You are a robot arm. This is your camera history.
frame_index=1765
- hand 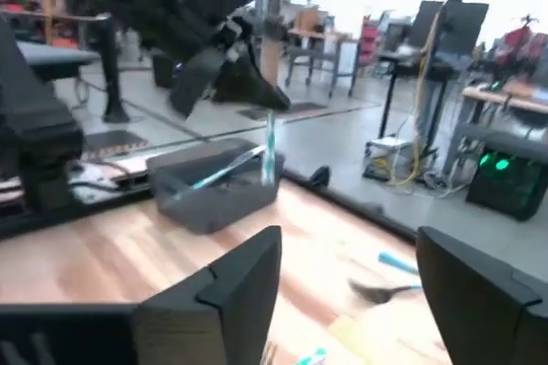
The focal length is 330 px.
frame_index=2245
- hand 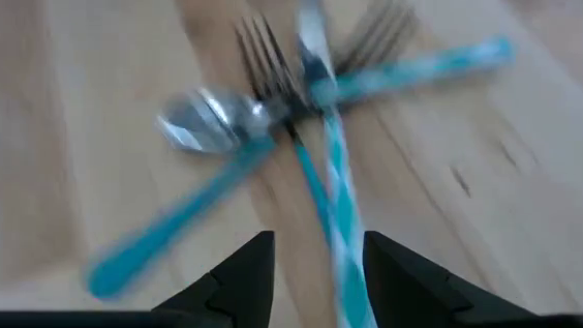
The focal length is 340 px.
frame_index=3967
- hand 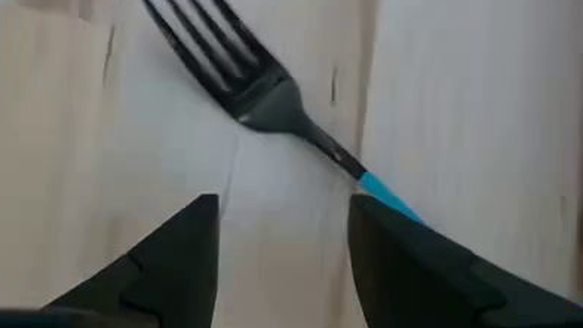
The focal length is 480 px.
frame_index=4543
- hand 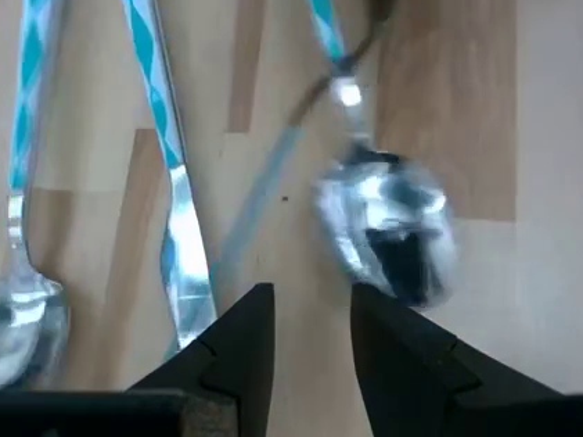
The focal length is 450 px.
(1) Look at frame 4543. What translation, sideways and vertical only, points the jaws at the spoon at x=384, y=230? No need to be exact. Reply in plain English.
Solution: In the wrist camera view, aligning the jaws with the spoon at x=384, y=230 takes a move of 22 mm to the right and 8 mm up.
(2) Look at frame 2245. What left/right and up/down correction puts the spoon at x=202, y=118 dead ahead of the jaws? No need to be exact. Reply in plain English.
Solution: In the wrist camera view, aligning the jaws with the spoon at x=202, y=118 takes a move of 54 mm to the left and 29 mm up.
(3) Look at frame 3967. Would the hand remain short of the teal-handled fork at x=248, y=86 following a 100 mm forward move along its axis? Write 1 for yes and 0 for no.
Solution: 0
